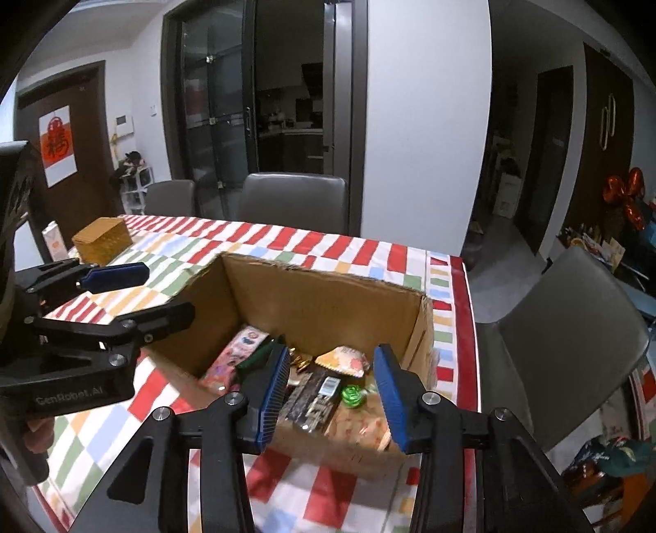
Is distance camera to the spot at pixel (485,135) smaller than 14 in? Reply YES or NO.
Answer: NO
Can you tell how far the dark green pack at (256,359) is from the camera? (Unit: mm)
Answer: 279 mm
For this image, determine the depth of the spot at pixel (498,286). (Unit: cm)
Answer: 163.0 cm
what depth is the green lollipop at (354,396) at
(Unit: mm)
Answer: 256 mm
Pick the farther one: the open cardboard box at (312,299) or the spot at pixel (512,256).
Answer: the spot at pixel (512,256)
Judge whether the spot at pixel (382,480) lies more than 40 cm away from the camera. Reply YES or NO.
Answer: NO
